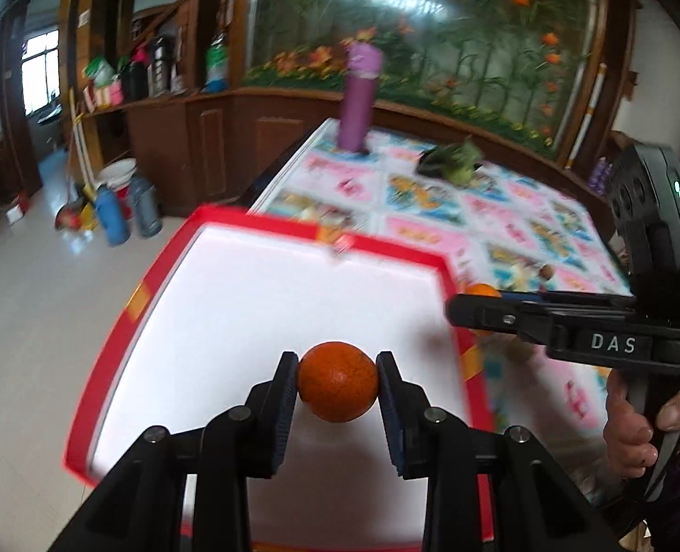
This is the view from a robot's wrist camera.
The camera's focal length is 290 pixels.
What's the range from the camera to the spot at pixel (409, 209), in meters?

0.40

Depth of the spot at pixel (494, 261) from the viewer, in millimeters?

344

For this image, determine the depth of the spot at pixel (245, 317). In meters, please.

0.21

